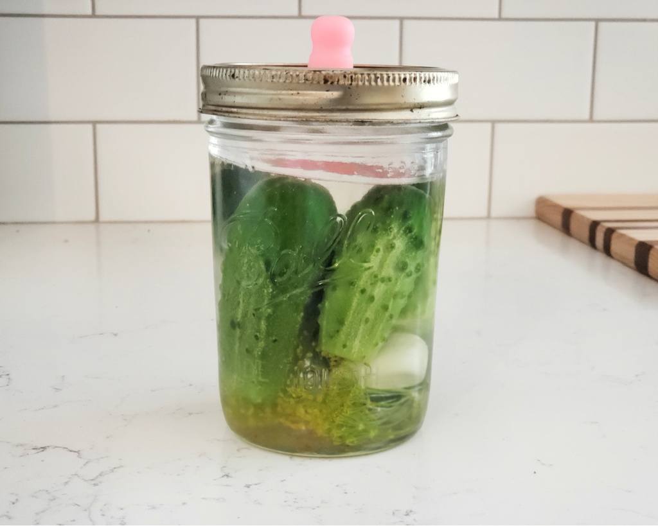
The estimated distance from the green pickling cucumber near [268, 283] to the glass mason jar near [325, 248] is 2.4 cm.
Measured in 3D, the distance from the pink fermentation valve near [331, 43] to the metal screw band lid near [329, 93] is 3.8 cm.
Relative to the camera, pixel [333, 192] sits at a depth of 43.6 cm.
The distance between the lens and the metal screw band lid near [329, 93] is 41.9 cm.
